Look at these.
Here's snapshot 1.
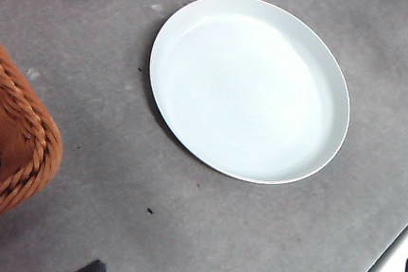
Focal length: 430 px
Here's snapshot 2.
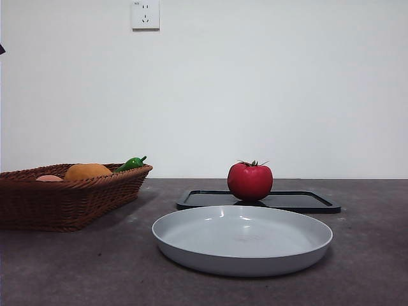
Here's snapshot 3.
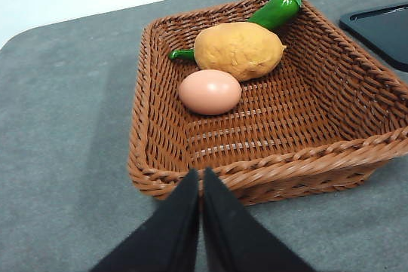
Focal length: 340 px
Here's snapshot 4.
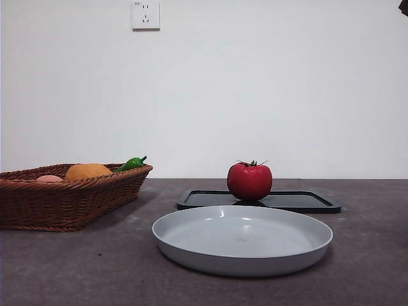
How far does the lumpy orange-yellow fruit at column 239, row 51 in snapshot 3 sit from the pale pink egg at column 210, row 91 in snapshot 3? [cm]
5.7 cm

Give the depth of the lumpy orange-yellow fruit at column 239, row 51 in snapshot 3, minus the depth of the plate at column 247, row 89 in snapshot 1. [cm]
-5.4 cm

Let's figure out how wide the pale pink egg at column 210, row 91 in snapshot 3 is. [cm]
5.8 cm

